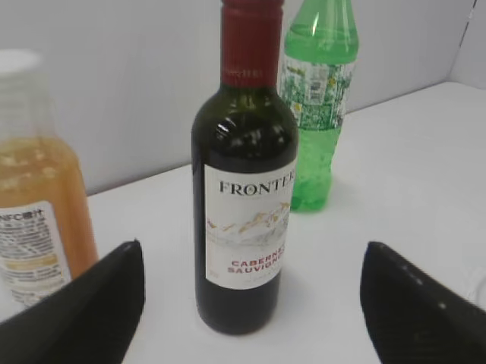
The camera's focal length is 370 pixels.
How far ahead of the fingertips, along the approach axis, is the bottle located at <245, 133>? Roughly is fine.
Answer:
3 in
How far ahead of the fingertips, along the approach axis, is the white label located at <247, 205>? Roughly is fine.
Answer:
3 in
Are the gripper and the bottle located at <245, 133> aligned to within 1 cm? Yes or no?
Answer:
no
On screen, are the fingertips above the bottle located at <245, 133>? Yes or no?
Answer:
no
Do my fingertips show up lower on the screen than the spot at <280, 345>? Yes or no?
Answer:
no
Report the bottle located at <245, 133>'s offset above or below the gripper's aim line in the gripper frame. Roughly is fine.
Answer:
up by 1 in
